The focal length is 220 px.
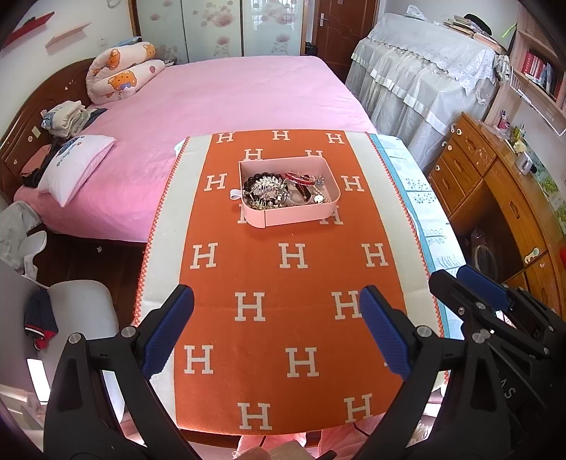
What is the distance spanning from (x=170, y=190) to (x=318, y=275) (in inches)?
13.91

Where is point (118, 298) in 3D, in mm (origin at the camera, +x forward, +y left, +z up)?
(891, 856, -407)

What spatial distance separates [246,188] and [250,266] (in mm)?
156

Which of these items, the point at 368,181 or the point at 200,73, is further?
the point at 200,73

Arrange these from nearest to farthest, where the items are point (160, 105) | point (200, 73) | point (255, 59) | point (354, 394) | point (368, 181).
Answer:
point (354, 394) → point (368, 181) → point (160, 105) → point (200, 73) → point (255, 59)

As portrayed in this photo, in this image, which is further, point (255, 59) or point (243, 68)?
point (255, 59)

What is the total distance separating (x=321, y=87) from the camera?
3.568 feet

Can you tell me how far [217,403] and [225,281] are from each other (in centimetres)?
19.7

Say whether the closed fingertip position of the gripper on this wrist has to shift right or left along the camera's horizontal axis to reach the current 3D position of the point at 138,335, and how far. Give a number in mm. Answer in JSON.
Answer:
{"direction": "left", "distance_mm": 55}

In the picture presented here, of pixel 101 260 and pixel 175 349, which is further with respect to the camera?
pixel 101 260

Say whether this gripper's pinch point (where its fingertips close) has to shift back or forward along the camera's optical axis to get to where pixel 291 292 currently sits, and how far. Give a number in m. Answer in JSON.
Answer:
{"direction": "forward", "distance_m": 0.195}

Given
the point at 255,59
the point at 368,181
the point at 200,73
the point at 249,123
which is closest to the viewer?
the point at 368,181

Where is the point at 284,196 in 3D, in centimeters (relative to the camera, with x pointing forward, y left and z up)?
(38.9, -1.3, 4.7)

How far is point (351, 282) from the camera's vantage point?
33.4cm

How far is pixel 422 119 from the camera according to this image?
1.048 metres

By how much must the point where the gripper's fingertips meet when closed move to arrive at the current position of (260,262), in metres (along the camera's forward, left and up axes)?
(0.223, 0.028, -0.029)

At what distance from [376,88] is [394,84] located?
0.887 ft

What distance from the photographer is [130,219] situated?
0.675 metres

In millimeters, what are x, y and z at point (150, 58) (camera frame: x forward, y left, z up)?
(1325, 1189, 1531)

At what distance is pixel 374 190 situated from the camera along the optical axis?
451 mm

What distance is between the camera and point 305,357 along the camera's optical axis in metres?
0.267

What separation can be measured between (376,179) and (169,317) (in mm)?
503

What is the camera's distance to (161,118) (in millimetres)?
893

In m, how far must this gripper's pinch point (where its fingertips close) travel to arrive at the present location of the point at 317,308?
0.213

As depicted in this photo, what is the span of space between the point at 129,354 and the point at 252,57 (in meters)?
2.145

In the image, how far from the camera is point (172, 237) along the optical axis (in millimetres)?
373

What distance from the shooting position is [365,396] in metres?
0.226
